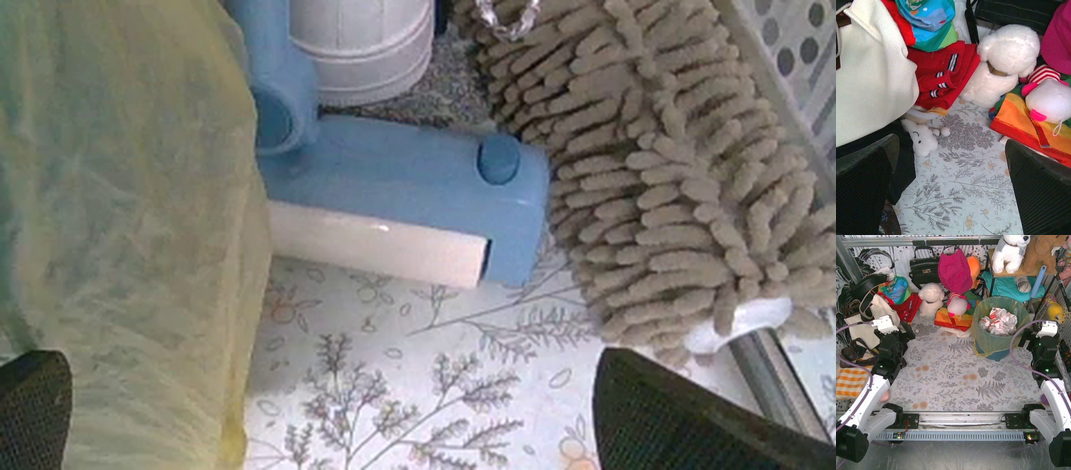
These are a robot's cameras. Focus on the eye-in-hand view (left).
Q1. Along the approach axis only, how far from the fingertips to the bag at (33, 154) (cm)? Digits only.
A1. 1.9

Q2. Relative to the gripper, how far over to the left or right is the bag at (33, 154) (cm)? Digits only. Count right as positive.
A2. -4.6

